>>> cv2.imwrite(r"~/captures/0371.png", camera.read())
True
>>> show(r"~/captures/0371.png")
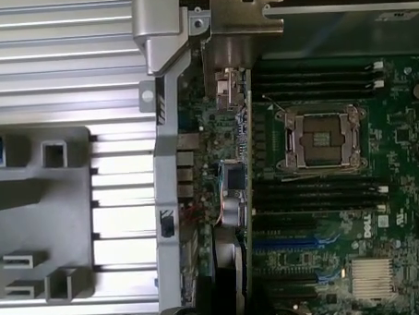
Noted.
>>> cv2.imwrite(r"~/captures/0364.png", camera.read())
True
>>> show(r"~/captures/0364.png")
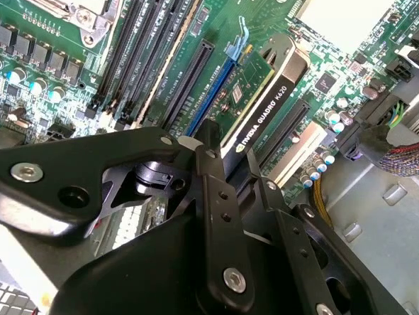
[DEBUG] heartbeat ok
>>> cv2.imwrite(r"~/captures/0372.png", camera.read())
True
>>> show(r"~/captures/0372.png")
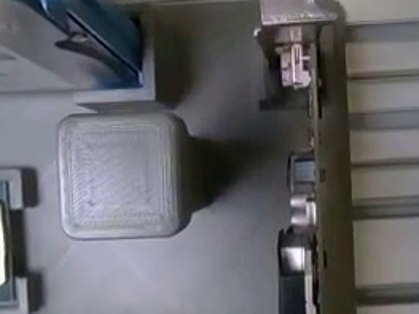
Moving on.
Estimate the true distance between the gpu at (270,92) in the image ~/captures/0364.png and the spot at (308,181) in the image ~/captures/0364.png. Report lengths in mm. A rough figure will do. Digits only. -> 129
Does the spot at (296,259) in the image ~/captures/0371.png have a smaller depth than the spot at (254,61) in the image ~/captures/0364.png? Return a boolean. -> false
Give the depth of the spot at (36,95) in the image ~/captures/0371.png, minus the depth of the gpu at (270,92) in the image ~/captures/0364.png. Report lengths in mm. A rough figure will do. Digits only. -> 314
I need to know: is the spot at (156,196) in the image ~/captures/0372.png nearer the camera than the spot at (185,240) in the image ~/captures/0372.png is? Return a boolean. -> true
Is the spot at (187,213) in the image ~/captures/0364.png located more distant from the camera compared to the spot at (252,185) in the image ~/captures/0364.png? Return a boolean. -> false
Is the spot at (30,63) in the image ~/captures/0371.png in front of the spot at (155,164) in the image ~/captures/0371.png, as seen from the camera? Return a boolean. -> false
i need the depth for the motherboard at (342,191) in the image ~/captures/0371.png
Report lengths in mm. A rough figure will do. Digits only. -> 408
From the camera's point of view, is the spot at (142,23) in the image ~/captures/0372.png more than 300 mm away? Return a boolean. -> false
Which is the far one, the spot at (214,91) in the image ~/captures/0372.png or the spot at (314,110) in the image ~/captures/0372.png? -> spot at (214,91) in the image ~/captures/0372.png
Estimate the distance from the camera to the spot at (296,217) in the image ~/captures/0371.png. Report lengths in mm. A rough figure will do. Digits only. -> 409
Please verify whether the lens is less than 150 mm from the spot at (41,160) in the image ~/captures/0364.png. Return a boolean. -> true
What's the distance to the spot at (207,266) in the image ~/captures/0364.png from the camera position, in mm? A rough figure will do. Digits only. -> 63
